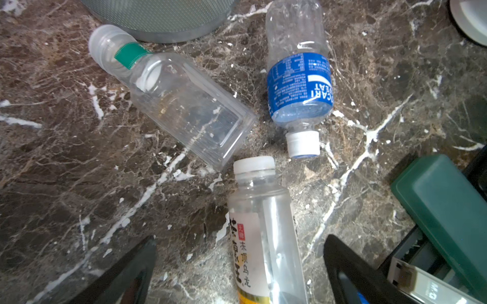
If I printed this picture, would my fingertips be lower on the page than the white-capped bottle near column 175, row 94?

Yes

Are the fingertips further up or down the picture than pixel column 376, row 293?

Up

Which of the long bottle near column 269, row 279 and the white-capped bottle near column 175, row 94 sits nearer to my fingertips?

The long bottle

